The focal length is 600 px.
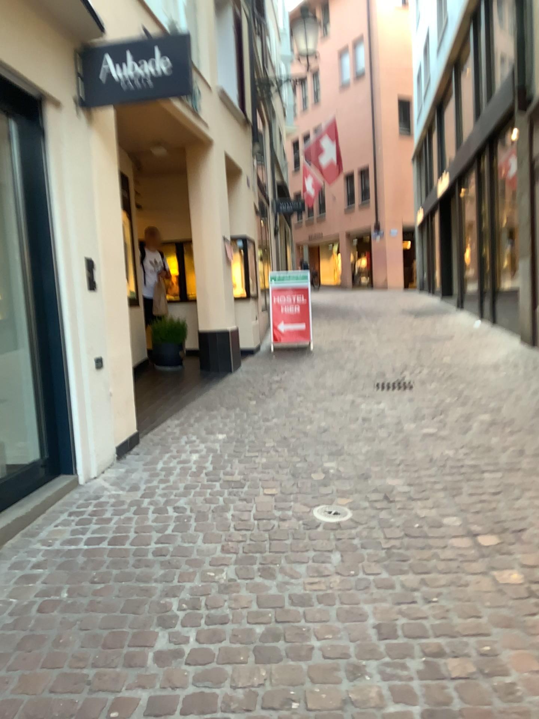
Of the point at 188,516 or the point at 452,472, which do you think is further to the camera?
the point at 452,472

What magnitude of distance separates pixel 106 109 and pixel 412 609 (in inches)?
134

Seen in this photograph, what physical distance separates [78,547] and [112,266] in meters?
1.99

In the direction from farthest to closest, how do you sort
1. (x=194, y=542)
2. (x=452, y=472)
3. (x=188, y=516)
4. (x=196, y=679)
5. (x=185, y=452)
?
1. (x=185, y=452)
2. (x=452, y=472)
3. (x=188, y=516)
4. (x=194, y=542)
5. (x=196, y=679)

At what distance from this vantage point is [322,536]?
2844 mm

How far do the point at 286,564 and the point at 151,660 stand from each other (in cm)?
77

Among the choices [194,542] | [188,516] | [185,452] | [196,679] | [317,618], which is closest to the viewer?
[196,679]

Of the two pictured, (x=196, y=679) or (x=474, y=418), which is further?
(x=474, y=418)

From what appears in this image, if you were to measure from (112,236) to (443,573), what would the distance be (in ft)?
9.65

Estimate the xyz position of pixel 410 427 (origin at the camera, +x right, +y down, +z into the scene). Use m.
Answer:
(1.08, 0.57, 4.53)

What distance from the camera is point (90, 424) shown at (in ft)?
12.2

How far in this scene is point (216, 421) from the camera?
4.88 metres

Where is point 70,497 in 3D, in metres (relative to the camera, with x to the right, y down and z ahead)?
(-1.13, 0.83, 3.41)

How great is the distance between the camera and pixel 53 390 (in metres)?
3.66

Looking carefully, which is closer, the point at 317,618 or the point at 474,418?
the point at 317,618

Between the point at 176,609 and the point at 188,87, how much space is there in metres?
2.99

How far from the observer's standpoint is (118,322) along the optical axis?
4.13 metres

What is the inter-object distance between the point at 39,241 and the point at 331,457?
2.28 metres

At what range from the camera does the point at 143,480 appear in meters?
3.66

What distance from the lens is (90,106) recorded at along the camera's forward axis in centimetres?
378

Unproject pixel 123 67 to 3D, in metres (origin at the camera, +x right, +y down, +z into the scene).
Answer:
(-0.89, -1.74, 3.65)

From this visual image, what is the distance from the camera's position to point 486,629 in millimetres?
2113

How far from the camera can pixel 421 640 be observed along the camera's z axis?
206 cm
